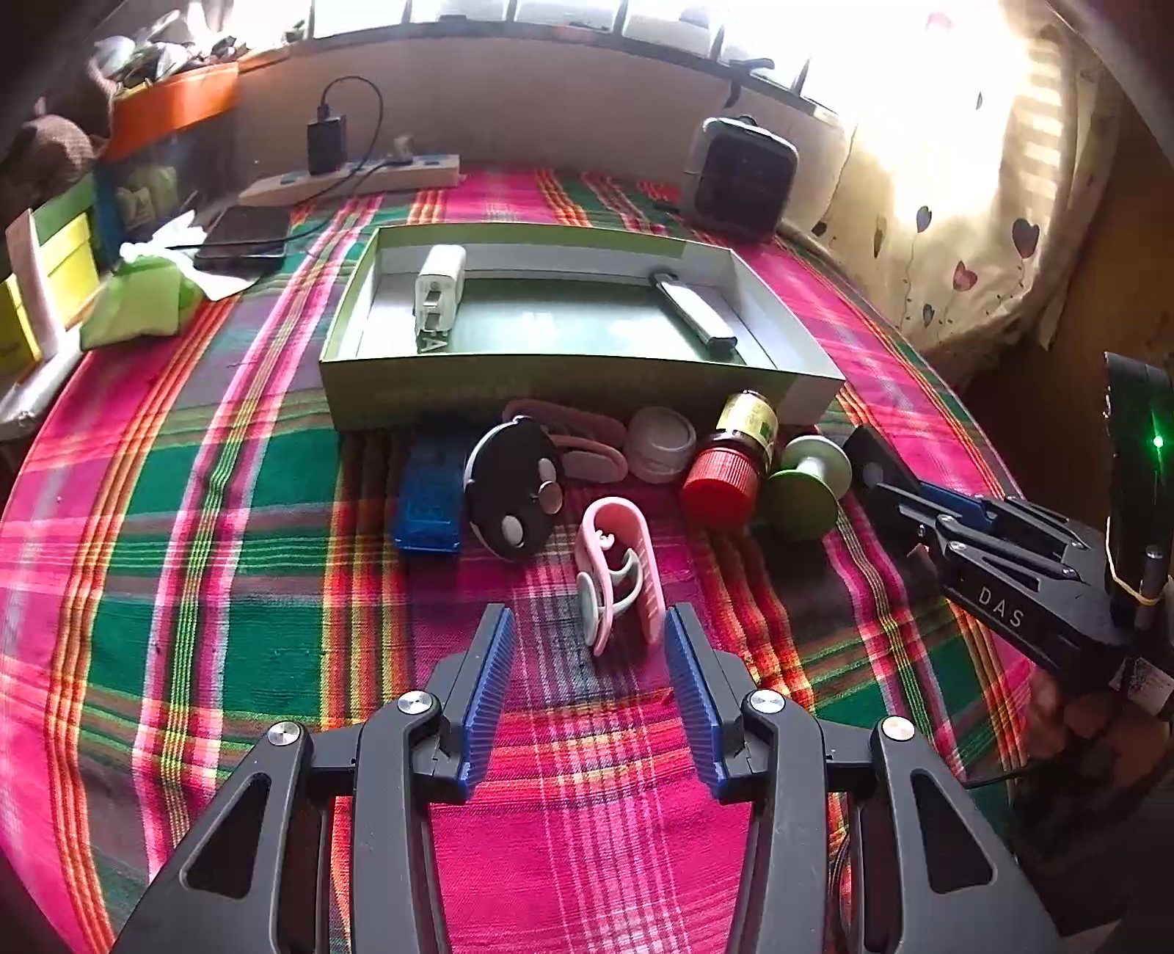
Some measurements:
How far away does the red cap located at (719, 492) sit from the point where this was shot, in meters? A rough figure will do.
~0.15 m

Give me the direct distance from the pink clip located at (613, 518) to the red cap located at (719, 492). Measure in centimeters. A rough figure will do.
~4 cm

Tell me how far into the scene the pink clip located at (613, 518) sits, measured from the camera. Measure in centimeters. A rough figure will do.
~15 cm

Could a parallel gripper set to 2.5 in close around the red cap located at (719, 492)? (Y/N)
Y

